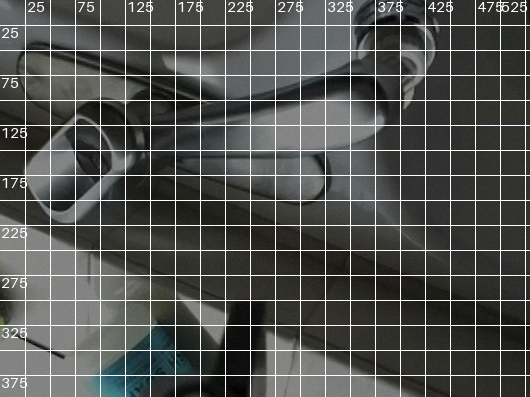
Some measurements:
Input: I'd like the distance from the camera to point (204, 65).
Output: 48.6 centimetres.
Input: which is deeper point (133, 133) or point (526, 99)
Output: Point (526, 99) is further away.
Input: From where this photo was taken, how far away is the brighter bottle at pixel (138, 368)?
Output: Roughly 45.9 centimetres from the viewpoint.
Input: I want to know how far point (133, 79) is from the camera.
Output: Somewhere near 50.9 centimetres.
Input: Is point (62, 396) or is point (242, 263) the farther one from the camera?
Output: Probably point (62, 396).
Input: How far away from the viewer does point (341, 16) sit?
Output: About 44.2 centimetres from the camera.
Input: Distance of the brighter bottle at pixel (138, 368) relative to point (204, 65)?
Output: About 19.7 centimetres apart.
